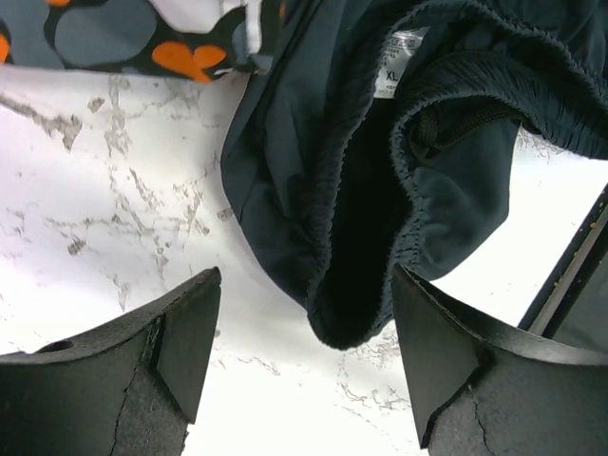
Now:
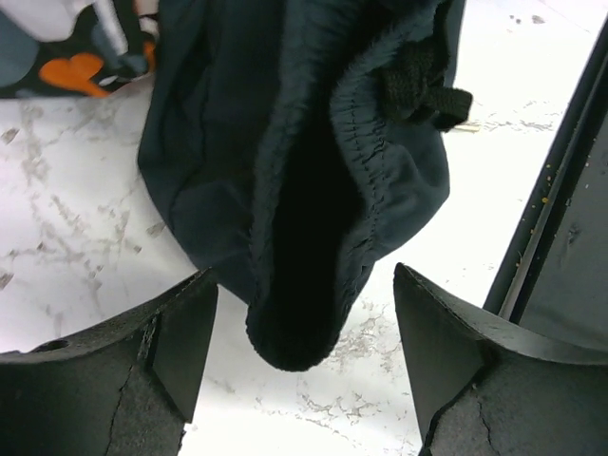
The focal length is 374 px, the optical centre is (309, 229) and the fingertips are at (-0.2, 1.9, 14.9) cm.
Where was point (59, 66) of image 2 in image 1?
[174, 50]
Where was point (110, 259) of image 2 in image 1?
[179, 238]
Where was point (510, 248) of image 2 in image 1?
[555, 269]
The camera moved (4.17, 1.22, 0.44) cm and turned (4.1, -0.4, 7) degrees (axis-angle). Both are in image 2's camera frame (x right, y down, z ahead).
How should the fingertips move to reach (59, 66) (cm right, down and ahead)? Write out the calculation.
In image 1: (174, 50)
Lens distortion: small
Corrected for the turn = (174, 50) rotated by (-4.1, 0.4, -7) degrees = (162, 99)
Parallax in x = 162 − 59 = 103 px
Pixels from centre = 162 − 309 = -147 px
Depth = (focal length × move right − pixels from centre × move ahead) / parallax = (374 × 4.17 − (-147) × 0.44) / 103 = (1559.58 − (-64.68)) / 103 = 1624.26 / 103 = 15.8 cm
Right of the camera ≈ -10.8 cm
Down from the camera ≈ -6.9 cm
Offset = (right, down, depth) − fingertips = (-10.8, -6.9, 15.8) − (-0.2, 1.9, 14.9) = (-10.6, -8.8, 0.9) cm
Would the fingertips close on that exact spot? no
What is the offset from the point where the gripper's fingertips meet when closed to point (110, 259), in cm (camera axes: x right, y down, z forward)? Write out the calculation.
In image 1: (179, 238)
Lens distortion: small
Corrected for the turn = (179, 238) rotated by (-4.1, 0.4, -7) degrees = (185, 280)
Parallax in x = 185 − 110 = 75 px
Pixels from centre = 185 − 309 = -124 px
Depth = (focal length × move right − pixels from centre × move ahead) / parallax = (374 × 4.17 − (-124) × 0.44) / 75 = (1559.58 − (-54.56)) / 75 = 1614.14 / 75 = 21.5 cm
Right of the camera = (x − centre x) × depth / focal length = (110 − 309) × 21.5 / 374 = -11.4 cm
Down from the camera = (y − centre y) × depth / focal length = (259 − 229) × 21.5 / 374 = 1.7 cm
Offset = (right, down, depth) − fingertips = (-11.4, 1.7, 21.5) − (-0.2, 1.9, 14.9) = (-11.2, -0.2, 6.6) cm
Would the fingertips close on that exact spot? no
